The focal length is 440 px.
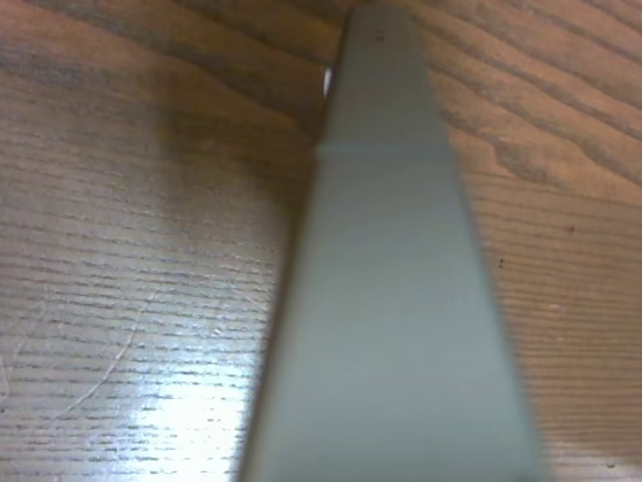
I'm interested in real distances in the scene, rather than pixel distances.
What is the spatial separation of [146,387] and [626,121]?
0.22 m

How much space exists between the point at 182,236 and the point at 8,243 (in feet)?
0.16

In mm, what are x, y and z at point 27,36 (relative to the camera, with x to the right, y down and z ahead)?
(-81, -57, 129)

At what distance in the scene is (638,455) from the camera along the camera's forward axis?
22.4 centimetres

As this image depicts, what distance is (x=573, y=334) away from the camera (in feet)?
0.64

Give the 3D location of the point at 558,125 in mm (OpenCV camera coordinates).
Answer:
(100, -49, 173)

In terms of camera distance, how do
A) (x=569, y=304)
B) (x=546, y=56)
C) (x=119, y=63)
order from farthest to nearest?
(x=569, y=304) > (x=546, y=56) > (x=119, y=63)

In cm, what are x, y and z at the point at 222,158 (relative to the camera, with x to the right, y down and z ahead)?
(-3.2, -2.7, 14.7)

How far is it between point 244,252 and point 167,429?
6.9cm

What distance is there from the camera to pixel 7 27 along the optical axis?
5.03 inches

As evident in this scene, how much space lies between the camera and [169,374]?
0.513ft

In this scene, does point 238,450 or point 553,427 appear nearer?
point 238,450

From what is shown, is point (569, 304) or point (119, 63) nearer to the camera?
point (119, 63)

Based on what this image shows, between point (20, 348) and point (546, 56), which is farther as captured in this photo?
point (546, 56)

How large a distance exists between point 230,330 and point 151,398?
35mm

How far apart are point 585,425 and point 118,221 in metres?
0.23

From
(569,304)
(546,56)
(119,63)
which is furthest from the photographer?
(569,304)

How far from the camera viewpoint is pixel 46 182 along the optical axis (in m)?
0.14

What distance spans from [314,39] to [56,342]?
5.07 inches

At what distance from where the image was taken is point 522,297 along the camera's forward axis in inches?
7.29

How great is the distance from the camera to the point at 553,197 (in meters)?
0.18

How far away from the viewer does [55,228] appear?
0.14m

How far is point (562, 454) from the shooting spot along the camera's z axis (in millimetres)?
210
